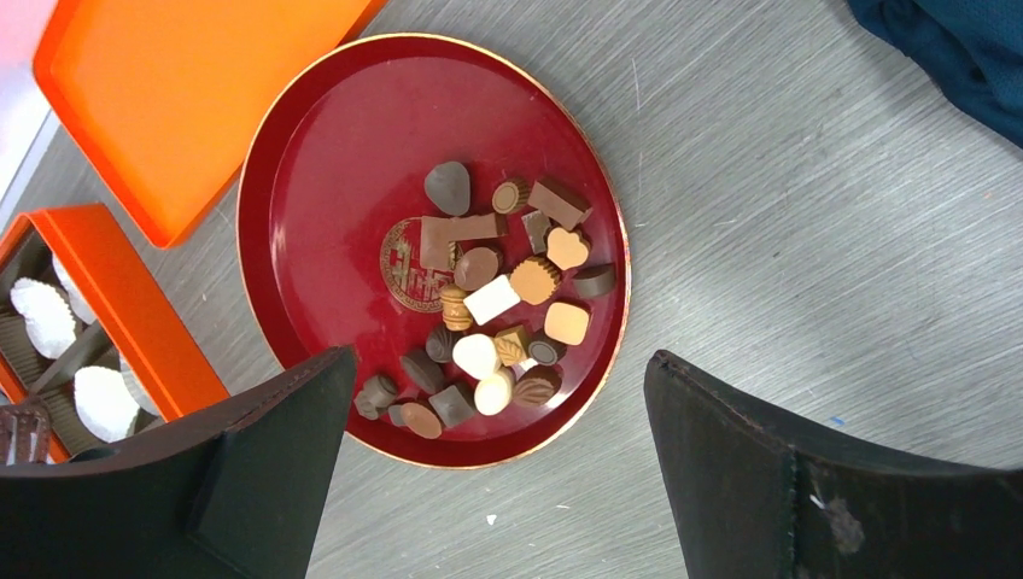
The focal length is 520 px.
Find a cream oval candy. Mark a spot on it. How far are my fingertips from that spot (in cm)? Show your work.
Where the fingertips would meet: at (494, 359), depth ≈ 14.9 cm
Cream oval candy: at (474, 352), depth ≈ 36.1 cm
Ahead = object depth − fingertip depth = 36.1 − 14.9 = 21.2 cm
Right of the fingertips ≈ -1.8 cm
Down from the fingertips ≈ 2.1 cm
Total distance = √(ahead² + right² + down²) = √(21.2² + (-1.8)² + 2.1²) = 21.4 cm
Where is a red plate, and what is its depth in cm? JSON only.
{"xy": [410, 101], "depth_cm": 34.9}
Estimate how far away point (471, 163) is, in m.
0.346
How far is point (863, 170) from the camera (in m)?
0.274
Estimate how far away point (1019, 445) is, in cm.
28.1
